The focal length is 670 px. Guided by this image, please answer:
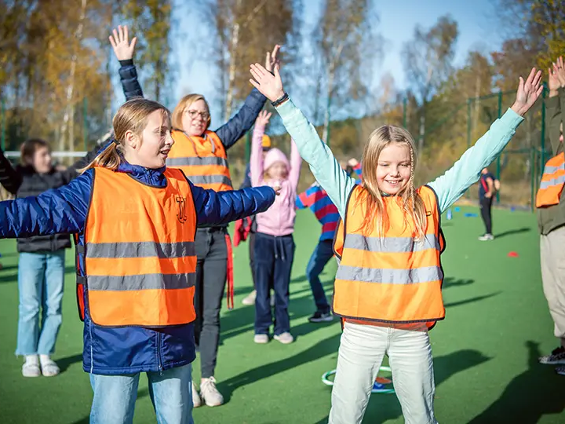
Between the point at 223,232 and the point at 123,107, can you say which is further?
the point at 223,232

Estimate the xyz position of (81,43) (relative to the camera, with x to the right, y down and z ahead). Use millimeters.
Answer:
(-10407, -8702, 34356)

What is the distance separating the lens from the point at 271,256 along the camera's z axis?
7082mm

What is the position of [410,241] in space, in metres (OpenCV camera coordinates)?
(0.62, 0.14, 3.25)

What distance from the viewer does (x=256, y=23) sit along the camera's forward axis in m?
34.4

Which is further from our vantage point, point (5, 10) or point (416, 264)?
point (5, 10)

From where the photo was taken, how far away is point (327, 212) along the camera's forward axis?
309 inches

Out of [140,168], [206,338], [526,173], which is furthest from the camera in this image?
[526,173]

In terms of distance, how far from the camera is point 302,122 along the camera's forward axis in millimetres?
3328

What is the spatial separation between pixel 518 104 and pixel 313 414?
2.50 metres

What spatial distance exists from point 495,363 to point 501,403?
1.03 metres

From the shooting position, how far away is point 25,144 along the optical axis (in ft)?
18.9

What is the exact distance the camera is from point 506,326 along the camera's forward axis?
7.19 meters

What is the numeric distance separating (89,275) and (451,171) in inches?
72.4

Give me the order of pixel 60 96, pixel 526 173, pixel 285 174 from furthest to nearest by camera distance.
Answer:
pixel 60 96
pixel 526 173
pixel 285 174

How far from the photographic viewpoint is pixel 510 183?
26959 millimetres

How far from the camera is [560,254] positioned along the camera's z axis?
571 centimetres

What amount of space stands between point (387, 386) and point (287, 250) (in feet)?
7.41

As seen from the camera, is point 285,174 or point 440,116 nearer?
point 285,174

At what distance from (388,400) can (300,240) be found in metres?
10.9

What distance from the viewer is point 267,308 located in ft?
22.3

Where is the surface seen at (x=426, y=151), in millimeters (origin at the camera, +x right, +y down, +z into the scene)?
(6761, -2822, 31679)

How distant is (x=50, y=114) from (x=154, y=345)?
34.7m
